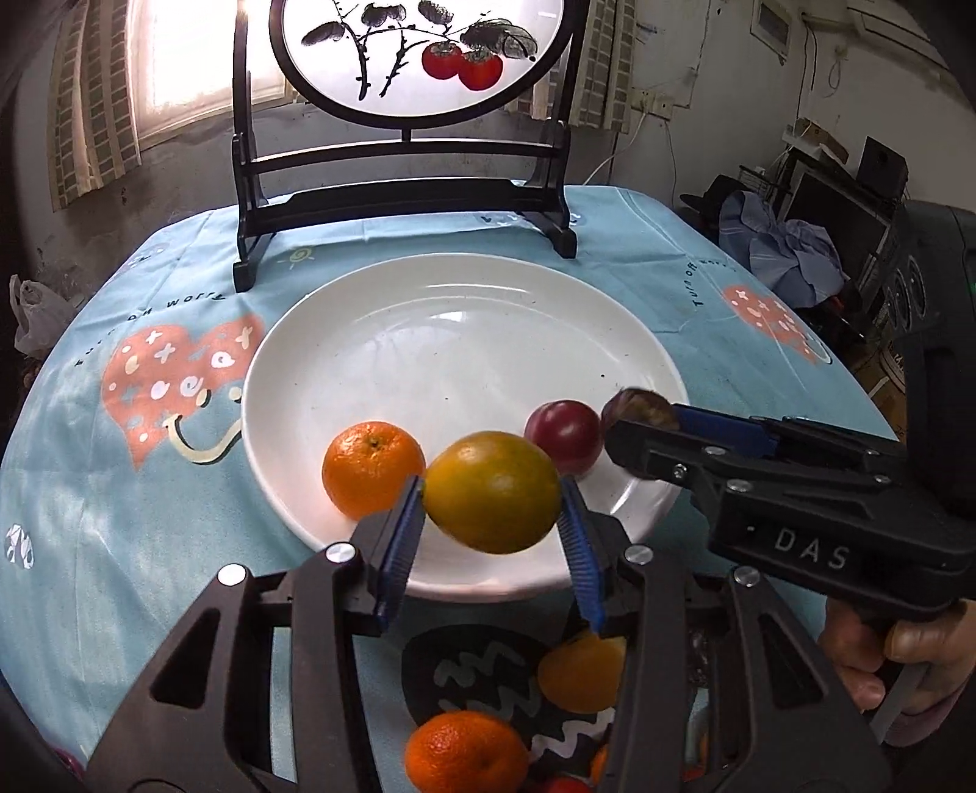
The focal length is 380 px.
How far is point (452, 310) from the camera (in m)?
0.278
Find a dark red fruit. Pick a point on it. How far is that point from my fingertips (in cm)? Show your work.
Where the fingertips would meet: pixel (487, 485), depth: about 13.1 cm
Dark red fruit: pixel (564, 427), depth: about 17.1 cm
Ahead = object depth - fingertip depth = 17.1 - 13.1 = 4.0 cm
Right of the fingertips: about 3.6 cm
Down from the fingertips: about -1.6 cm
Straight-line distance = sqrt(ahead^2 + right^2 + down^2) = sqrt(4.0^2 + 3.6^2 + (-1.6)^2) = 5.6 cm
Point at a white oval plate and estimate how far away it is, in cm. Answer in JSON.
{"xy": [445, 348], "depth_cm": 25.1}
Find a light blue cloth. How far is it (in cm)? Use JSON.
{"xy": [794, 260], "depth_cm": 75.1}
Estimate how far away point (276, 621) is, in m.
0.061
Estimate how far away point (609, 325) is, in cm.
26.4
